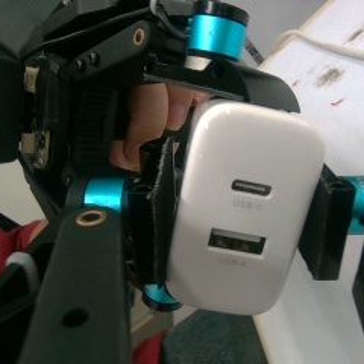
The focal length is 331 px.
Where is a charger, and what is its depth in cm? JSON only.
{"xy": [245, 205], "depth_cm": 8.7}
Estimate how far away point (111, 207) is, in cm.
8.5
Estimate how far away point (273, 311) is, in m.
0.204
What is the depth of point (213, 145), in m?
0.083
